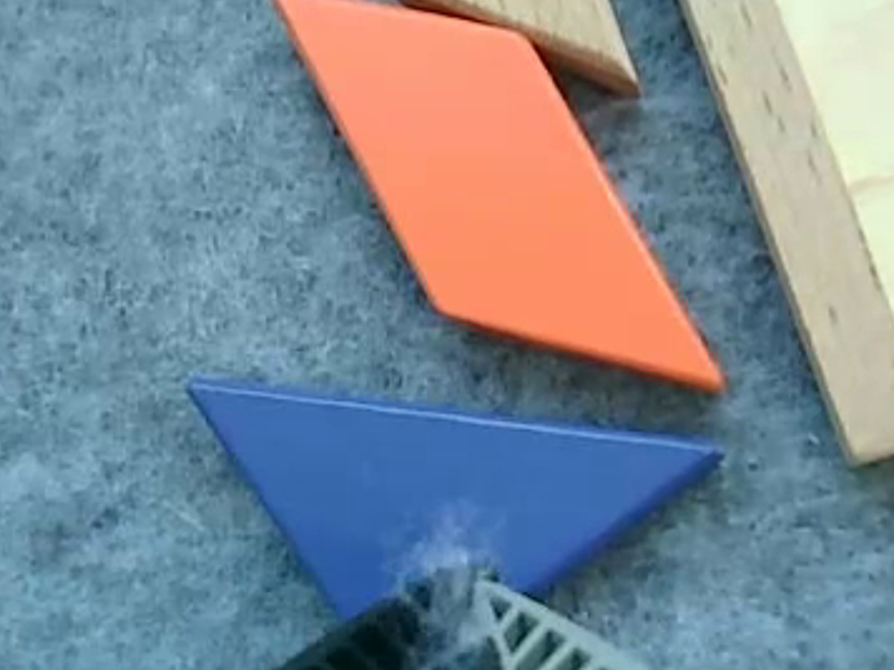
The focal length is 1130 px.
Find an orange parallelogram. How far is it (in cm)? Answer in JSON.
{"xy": [511, 219], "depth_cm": 13.4}
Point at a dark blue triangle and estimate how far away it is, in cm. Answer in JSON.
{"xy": [387, 493], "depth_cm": 13.4}
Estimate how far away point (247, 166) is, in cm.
15.2
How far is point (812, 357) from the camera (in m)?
0.13
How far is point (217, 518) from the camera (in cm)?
14.8
